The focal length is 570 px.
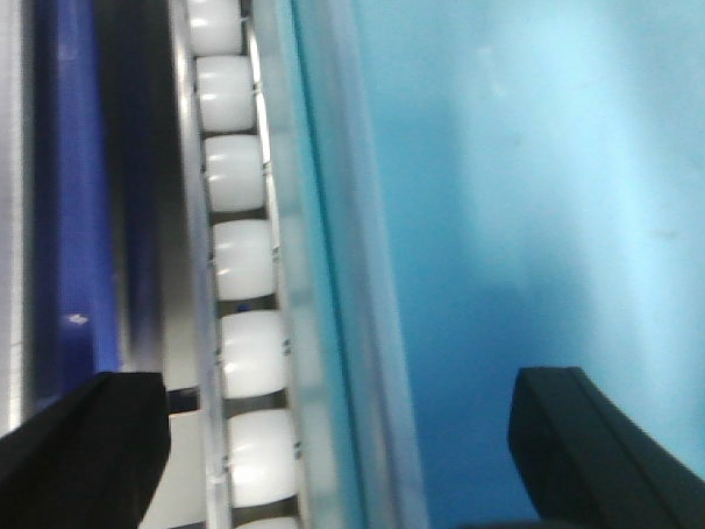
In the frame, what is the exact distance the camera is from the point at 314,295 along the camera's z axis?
0.13 meters

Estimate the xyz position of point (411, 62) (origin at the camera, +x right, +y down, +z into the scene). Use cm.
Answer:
(2.2, -7.4, 21.0)

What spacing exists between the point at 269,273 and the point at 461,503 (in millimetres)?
103

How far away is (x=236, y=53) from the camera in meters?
0.23

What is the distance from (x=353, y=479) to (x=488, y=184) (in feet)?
0.41

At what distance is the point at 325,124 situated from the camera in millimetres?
122

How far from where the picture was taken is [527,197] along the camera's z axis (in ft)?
0.69

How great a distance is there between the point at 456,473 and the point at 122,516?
132 mm

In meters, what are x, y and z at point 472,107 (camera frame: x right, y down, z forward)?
(0.044, -0.058, 0.212)

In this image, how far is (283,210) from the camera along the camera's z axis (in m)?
0.20

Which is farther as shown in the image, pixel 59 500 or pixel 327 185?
pixel 327 185

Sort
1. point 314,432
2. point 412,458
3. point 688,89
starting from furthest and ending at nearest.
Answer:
1. point 688,89
2. point 314,432
3. point 412,458

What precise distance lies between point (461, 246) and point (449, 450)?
0.228 ft

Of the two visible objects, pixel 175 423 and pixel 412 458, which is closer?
pixel 412 458

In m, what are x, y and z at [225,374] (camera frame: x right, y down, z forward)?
(-0.046, 0.039, 0.207)

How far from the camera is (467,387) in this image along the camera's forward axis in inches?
7.88

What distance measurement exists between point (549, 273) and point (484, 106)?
0.07 meters

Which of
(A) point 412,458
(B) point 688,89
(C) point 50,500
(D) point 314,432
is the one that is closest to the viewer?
(C) point 50,500

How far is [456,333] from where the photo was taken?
0.20m

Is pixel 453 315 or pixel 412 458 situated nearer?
pixel 412 458

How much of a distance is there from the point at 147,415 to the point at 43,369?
4.92 inches

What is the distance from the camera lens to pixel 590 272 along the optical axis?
0.21 metres

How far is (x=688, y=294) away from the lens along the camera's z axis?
0.21m
